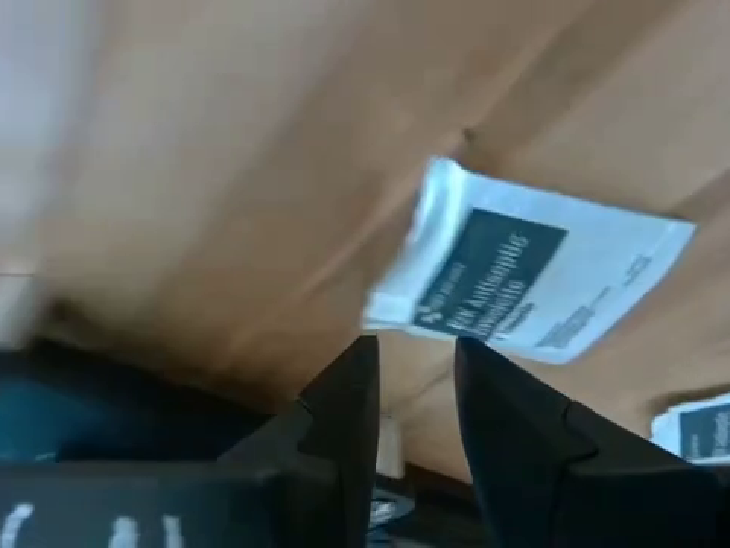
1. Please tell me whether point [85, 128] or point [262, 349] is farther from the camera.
It would be point [262, 349].
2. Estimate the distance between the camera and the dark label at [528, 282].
9.4 centimeters from the camera.
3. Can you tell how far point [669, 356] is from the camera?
Around 11.8 centimeters.
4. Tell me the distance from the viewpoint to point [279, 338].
11.1 centimeters or so.
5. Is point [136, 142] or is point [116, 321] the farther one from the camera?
Point [116, 321], it's more distant.
